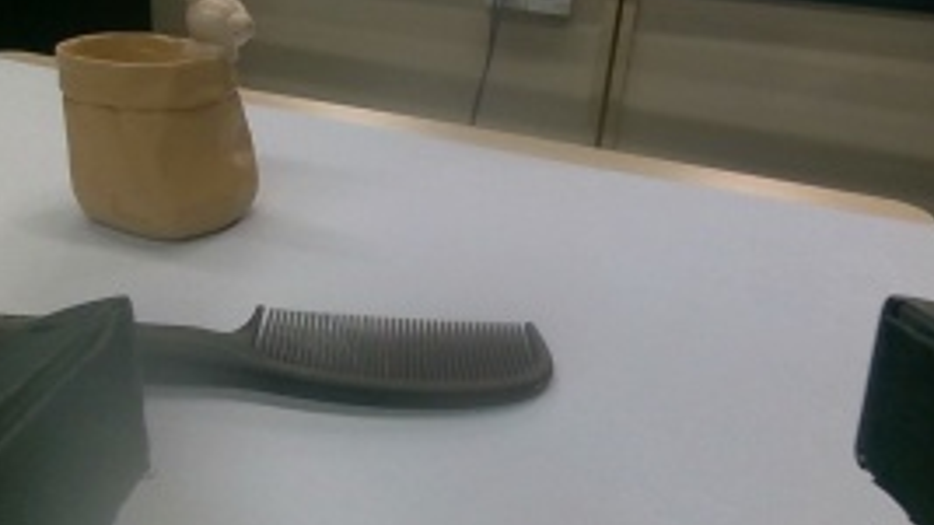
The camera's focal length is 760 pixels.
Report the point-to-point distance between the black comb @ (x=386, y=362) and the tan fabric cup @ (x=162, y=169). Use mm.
138 mm.

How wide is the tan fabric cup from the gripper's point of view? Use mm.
78 mm.

